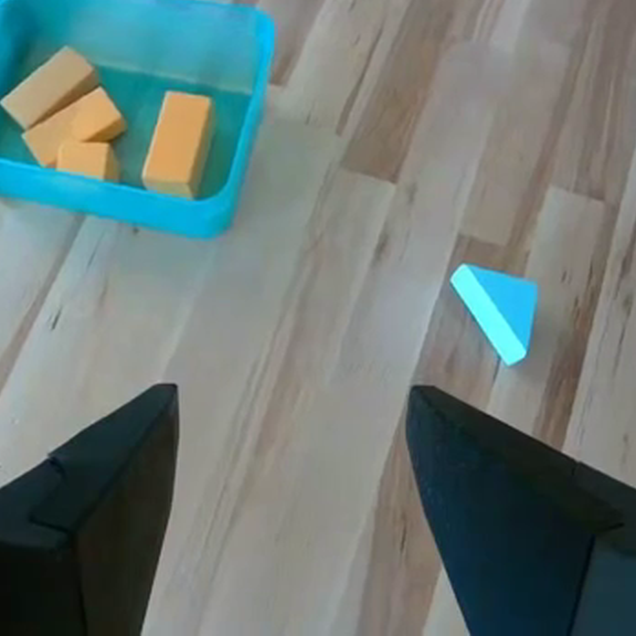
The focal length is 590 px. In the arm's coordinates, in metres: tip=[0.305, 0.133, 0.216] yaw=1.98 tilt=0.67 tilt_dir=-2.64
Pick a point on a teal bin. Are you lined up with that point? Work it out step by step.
Teal bin: pixel (165, 42)
Spot straight below the gripper: (302, 475)
Gap right in the picture ≈ -0.080 m
Gap up in the picture ≈ 0.269 m
Picture right, in the arm's axes = (cos(yaw), sin(yaw)) = (cos(1.98), sin(1.98)) = (-0.398, 0.917)
Picture up, in the arm's axes = (-sin(yaw), cos(yaw)) = (-0.917, -0.398)
Move = gap right × picture right + gap up × picture up = -0.080 × (-0.398, 0.917) + 0.269 × (-0.917, -0.398) = (-0.215, -0.180) m
Goal = tip + move = (0.305, 0.133) + (-0.215, -0.180) = (0.090, -0.047) m
Length of the move = √((-0.215)² + (-0.180)²) = 0.280 m
Lined up (within 0.02 m)? 0.280 ≥ 0.02, so no
